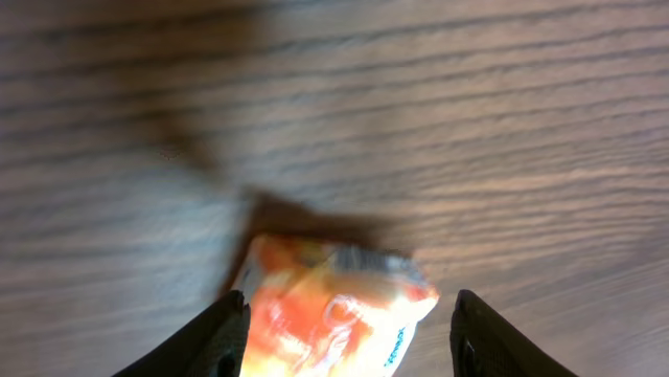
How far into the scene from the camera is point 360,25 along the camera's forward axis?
0.098m

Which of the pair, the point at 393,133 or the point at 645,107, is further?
the point at 645,107

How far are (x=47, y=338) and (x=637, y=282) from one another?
0.325 m

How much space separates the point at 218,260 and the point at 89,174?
48mm

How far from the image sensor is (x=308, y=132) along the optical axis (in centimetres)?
10.8

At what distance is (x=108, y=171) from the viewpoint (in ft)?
0.315

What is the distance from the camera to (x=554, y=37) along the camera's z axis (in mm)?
118

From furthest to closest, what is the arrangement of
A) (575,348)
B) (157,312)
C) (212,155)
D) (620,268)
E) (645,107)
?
(575,348) → (620,268) → (645,107) → (157,312) → (212,155)

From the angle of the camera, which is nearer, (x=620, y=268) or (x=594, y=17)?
(x=594, y=17)

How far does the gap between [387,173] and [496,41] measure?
57 mm

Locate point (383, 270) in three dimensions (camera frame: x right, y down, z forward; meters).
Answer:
(0.018, 0.031, 0.129)

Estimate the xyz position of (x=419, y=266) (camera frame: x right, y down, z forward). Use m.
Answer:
(0.038, 0.035, 0.154)

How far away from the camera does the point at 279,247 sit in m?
0.118

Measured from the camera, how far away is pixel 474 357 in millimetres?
76

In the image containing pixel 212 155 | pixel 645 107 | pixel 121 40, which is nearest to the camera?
pixel 121 40

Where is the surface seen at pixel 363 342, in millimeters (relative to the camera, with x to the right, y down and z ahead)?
(10, 54, 120)

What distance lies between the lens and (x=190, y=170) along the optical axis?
0.338 feet

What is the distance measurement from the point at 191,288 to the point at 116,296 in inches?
0.96

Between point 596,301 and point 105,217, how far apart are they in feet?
0.918

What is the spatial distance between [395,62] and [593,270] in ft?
0.624

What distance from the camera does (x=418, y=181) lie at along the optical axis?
13.1 centimetres

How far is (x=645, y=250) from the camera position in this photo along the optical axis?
21.1cm

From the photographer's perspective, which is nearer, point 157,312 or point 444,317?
point 157,312
